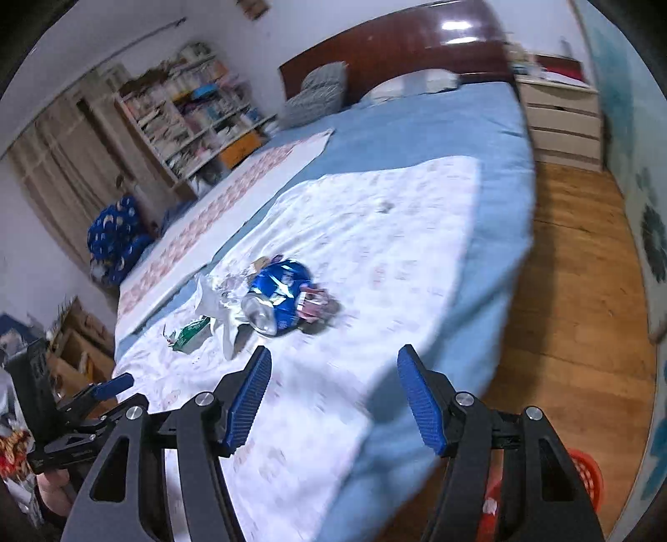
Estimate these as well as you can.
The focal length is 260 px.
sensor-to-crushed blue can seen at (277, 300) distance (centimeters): 30.7
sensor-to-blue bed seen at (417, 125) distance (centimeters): 67.1
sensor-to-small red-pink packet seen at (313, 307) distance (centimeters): 29.3
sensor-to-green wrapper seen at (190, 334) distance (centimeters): 38.2
